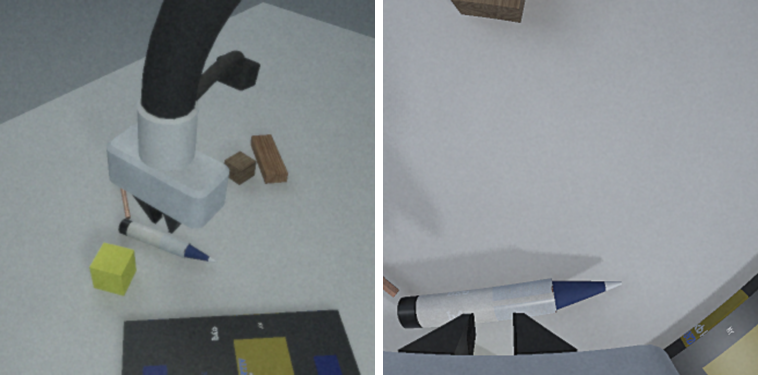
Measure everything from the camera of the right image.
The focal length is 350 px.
The marker at (x=496, y=301) sits 16.3 cm from the camera.
The marker at (x=496, y=301) and point (x=633, y=183) are 8.9 cm apart.
Point (x=563, y=259) lies at roughly 17.9 cm from the camera.
Looking through the camera, point (x=611, y=52) is about 15.9 cm away.
Along the camera's viewing axis, point (x=403, y=294) is 17.4 cm out.
